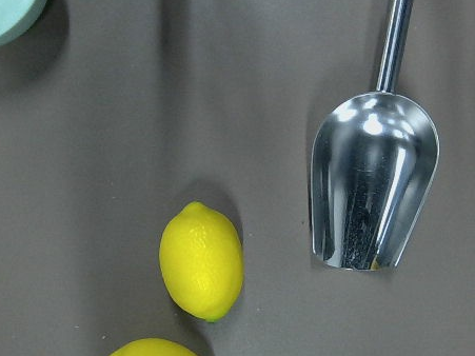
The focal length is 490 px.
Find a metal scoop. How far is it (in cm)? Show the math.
Position in the image: (374, 192)
Endpoints: (340, 105), (438, 137)
Apparent size = √((438 - 340)² + (137 - 105)²) = 103 px
Physical size ≈ 7.9 cm
Distance from the camera = focal length · physical size / apparent size = 490 · 7.9 / 103 = 37.6 cm
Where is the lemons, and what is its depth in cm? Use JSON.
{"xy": [202, 261], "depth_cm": 35.7}
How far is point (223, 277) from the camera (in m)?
0.361
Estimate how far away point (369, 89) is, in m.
0.413
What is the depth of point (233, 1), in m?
0.411
